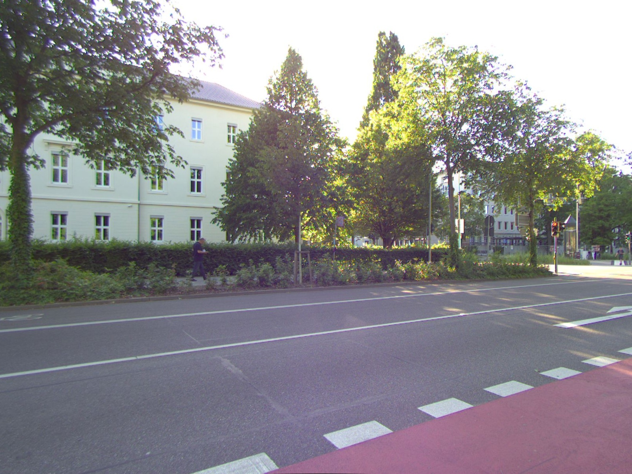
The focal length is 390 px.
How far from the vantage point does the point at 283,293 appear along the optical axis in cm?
1215

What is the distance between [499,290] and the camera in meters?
12.3

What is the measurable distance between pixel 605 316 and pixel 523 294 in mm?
3359

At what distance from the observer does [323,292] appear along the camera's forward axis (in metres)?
12.4

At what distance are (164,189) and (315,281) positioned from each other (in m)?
21.3

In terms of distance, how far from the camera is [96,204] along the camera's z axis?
94.9 feet

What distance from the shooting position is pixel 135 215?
30239mm

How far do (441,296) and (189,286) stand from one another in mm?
7714

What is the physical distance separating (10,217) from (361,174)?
20.0 meters

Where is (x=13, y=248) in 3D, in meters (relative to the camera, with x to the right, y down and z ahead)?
(-8.03, 0.29, 10.49)

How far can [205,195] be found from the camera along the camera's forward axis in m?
33.1

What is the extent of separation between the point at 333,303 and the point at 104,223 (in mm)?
25597

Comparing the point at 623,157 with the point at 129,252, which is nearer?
the point at 129,252

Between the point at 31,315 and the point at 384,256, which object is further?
the point at 384,256

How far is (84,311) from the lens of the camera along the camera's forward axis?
8.83 metres

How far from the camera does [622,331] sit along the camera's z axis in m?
6.64

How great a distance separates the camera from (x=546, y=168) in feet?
65.4

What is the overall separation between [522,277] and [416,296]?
403 inches

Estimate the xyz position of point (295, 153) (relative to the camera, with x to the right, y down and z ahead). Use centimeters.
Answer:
(-73, -284, 1389)

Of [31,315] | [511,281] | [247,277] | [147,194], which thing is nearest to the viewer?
[31,315]

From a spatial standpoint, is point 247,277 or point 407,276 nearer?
point 247,277

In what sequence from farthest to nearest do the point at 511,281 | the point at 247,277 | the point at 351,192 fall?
1. the point at 351,192
2. the point at 511,281
3. the point at 247,277

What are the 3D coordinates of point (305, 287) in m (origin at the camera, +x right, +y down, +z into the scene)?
(-0.36, 1.74, 13.88)
